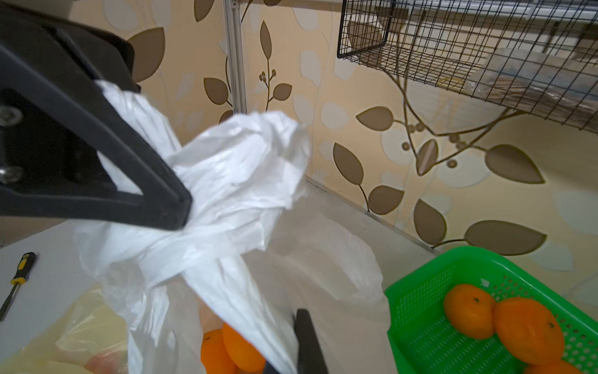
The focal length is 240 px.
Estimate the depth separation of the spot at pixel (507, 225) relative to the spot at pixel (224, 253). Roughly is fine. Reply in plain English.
Close to 14 inches.
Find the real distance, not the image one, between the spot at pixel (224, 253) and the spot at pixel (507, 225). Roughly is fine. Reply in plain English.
Looks like 21 inches.
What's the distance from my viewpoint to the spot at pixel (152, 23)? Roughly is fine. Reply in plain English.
22 inches, roughly.
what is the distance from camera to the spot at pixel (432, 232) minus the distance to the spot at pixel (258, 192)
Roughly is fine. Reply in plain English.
18 inches farther.
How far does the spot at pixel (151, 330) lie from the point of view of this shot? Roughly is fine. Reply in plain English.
Close to 6 inches.
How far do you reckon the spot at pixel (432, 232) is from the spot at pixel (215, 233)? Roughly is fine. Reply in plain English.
Roughly 22 inches in a straight line.
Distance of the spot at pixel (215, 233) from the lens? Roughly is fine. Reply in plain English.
It's 3 inches away.
